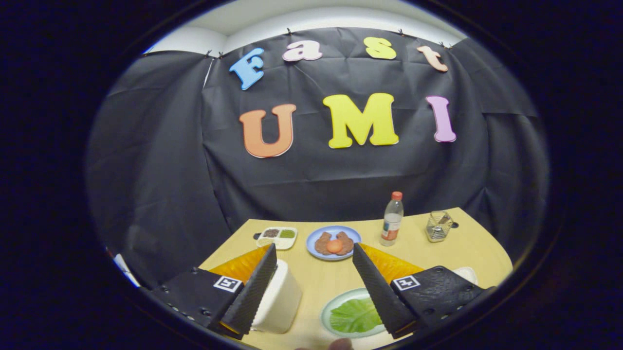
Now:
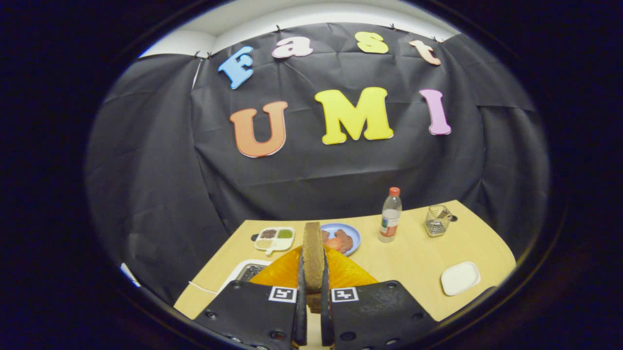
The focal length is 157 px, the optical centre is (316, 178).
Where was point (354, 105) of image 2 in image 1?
[361, 110]
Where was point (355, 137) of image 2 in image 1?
[361, 142]
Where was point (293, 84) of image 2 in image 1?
[302, 87]
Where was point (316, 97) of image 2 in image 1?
[324, 101]
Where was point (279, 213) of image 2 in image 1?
[282, 213]
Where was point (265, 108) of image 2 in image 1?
[273, 110]
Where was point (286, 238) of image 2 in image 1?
[288, 238]
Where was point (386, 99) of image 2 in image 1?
[393, 105]
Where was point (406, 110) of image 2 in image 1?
[412, 117]
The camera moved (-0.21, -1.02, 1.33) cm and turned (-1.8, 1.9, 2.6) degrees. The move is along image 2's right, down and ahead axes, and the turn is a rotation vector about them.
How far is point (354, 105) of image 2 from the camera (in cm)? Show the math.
Match in image 1: (361, 110)
Lens distortion: too large to triangulate
Depth ≈ 66.7 cm
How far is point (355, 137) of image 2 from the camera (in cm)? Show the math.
Match in image 1: (361, 142)
Lens distortion: too large to triangulate
Depth ≈ 71.3 cm
